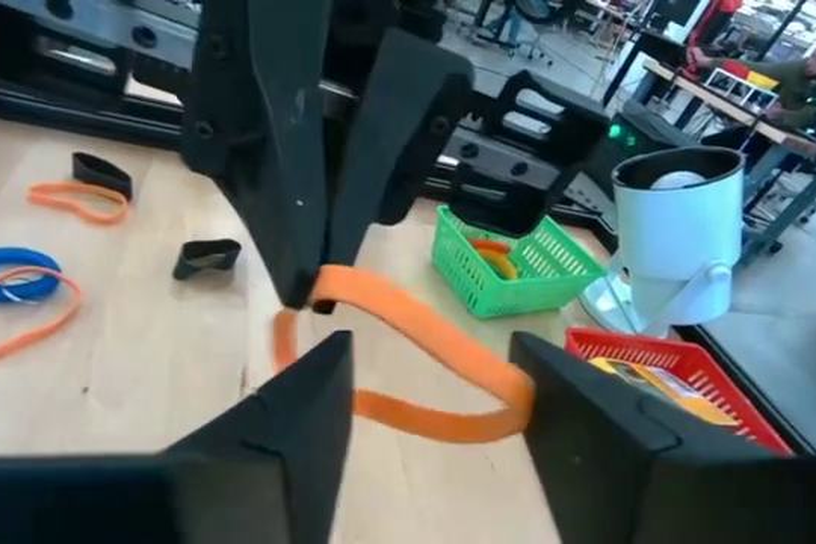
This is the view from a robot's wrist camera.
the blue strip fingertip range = 31 cm
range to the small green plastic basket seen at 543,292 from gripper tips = 37 cm
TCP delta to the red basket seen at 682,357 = right: 25 cm, down: 17 cm and forward: 28 cm
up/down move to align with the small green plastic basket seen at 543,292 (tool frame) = down: 12 cm
